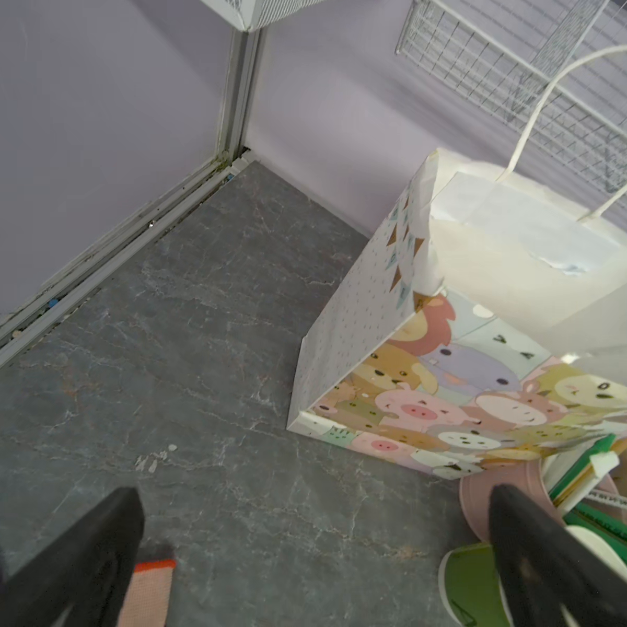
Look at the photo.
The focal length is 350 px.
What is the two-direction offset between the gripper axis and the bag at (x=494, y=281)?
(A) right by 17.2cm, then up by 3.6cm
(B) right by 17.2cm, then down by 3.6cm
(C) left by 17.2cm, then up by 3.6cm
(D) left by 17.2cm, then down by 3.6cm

B

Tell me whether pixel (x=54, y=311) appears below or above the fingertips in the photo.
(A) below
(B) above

B

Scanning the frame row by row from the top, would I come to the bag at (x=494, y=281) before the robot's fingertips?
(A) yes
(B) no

A

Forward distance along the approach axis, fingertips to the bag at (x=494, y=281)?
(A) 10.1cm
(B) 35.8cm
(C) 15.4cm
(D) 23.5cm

D

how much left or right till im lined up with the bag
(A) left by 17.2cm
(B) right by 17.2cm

B

